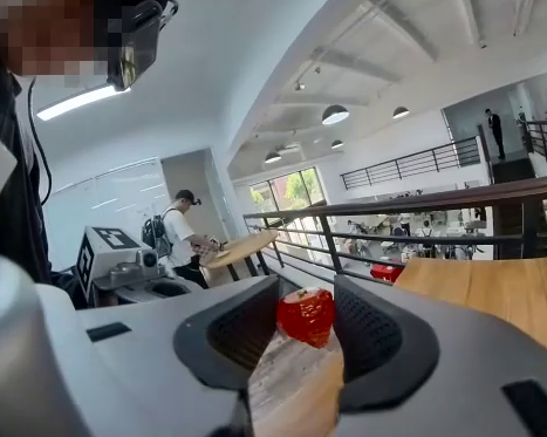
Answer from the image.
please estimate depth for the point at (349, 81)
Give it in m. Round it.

3.24

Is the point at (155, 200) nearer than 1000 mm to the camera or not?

no

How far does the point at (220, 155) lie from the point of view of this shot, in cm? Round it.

277

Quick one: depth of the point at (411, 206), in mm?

677

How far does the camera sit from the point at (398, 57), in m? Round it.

2.44

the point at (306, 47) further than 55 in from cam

no

